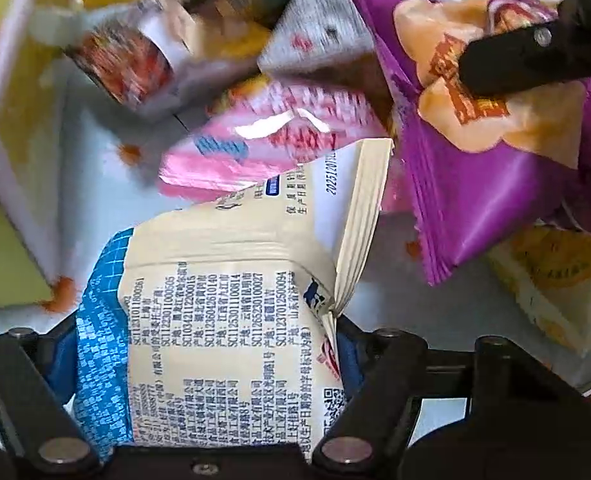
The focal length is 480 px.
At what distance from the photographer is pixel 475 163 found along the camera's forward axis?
0.148 meters

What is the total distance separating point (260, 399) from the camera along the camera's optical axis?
0.103 m

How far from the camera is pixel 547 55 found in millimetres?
117

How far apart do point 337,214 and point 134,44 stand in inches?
6.92

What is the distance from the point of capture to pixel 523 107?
0.137 m

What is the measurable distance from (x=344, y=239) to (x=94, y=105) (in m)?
0.248

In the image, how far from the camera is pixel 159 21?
238 mm

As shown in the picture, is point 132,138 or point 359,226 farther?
point 132,138

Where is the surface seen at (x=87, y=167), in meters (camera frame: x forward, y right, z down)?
(0.276, -0.129, -0.044)

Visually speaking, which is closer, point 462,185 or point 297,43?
point 462,185

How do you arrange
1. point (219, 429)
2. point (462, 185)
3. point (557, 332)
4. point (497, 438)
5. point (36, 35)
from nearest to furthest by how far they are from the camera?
point (497, 438), point (219, 429), point (462, 185), point (36, 35), point (557, 332)

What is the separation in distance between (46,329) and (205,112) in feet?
0.559

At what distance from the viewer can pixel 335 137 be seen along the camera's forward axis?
0.225 meters

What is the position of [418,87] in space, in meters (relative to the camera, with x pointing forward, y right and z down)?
(0.171, 0.048, -0.056)

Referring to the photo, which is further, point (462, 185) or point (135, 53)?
point (135, 53)

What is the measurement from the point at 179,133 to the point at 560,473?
0.938 feet

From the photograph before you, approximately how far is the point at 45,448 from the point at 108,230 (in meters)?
0.215

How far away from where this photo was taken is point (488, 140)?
0.144 m

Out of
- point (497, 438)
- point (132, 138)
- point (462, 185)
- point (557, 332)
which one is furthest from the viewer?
point (132, 138)

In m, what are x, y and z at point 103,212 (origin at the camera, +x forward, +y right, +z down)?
(0.262, -0.110, -0.016)

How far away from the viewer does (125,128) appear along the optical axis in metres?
0.295

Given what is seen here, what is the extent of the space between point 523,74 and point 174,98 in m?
0.199

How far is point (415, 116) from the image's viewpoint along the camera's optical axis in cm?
16.8
